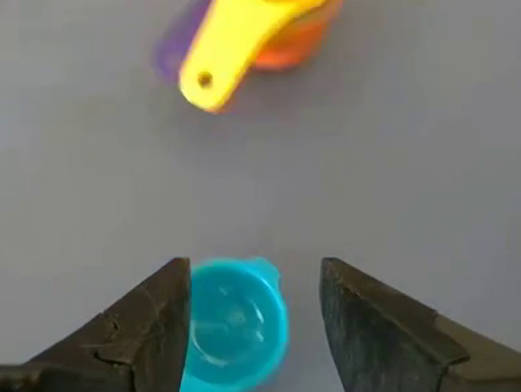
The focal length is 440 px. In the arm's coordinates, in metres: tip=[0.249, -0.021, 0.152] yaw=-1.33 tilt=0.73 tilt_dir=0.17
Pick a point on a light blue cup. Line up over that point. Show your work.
Light blue cup: pixel (238, 319)
Where the gripper would land: (220, 334)
Gap right in the picture ≈ 0.011 m
Gap up in the picture ≈ 0.008 m
Picture right, in the arm's axes = (cos(yaw), sin(yaw)) = (cos(-1.33), sin(-1.33)) = (0.238, -0.971)
Picture up, in the arm's axes = (-sin(yaw), cos(yaw)) = (0.971, 0.238)
Move = gap right × picture right + gap up × picture up = 0.011 × (0.238, -0.971) + 0.008 × (0.971, 0.238) = (0.010, -0.009) m
Goal = tip + move = (0.249, -0.021) + (0.010, -0.009) = (0.259, -0.030) m
Distance to move = √(0.010² + (-0.009)²) = 0.013 m
Lined up before the move (within 0.02 m)? 0.013 < 0.02, so yes
